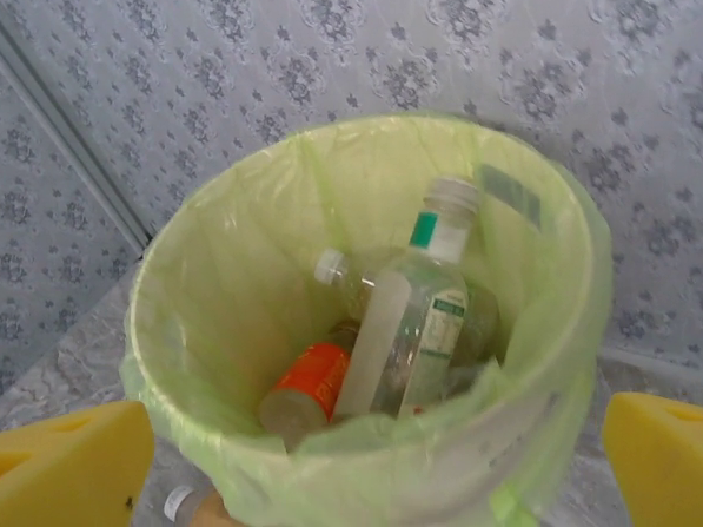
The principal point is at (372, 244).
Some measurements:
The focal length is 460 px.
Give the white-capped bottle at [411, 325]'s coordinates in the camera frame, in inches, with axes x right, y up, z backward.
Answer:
(1.1, -2.2, -12.6)
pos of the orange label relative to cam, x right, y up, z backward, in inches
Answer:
(-1.8, -4.1, -14.7)
